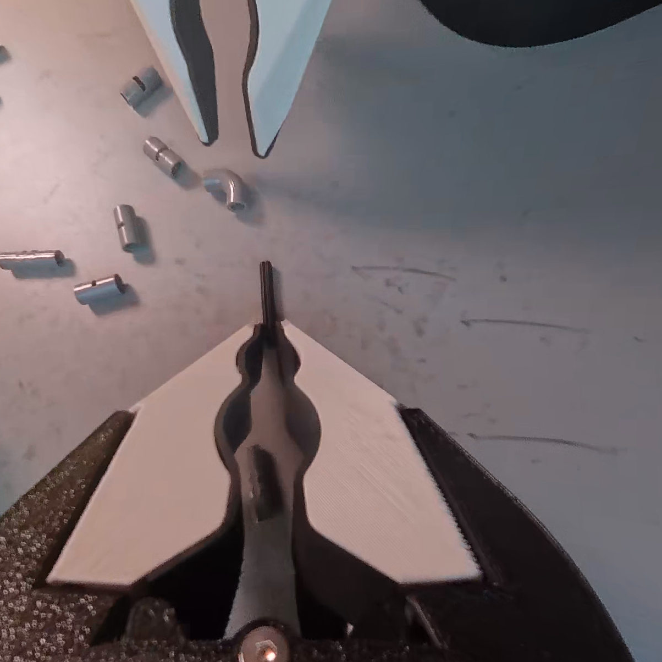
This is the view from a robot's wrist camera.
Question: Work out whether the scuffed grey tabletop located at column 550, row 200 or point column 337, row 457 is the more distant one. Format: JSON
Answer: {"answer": "scuffed grey tabletop located at column 550, row 200"}

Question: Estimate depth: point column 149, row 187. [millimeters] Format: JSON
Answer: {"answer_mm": 171}

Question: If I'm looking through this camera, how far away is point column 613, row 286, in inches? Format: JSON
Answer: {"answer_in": 6.1}

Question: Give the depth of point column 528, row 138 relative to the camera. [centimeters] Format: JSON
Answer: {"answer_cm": 17.1}

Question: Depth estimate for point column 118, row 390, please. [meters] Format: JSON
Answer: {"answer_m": 0.150}

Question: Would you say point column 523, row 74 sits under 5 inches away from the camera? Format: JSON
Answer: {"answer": false}

